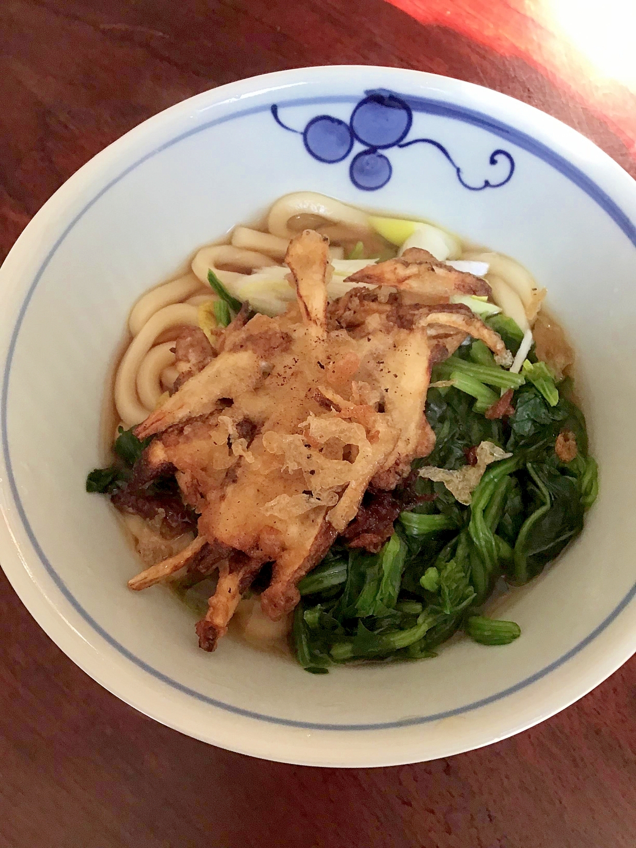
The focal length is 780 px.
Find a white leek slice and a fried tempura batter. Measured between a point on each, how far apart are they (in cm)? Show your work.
White leek slice: pixel (433, 242), depth: about 23.2 cm
Fried tempura batter: pixel (305, 419), depth: about 19.2 cm
Difference across the image: about 6.4 cm
Depth difference = 23.2 - 19.2 = 4.0 cm
Distance = sqrt(difference across the image^2 + depth difference^2) = sqrt(6.4^2 + 4.0^2) = 7.5 cm
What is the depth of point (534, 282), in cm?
22.7
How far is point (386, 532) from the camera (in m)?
0.198
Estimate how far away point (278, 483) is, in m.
0.190
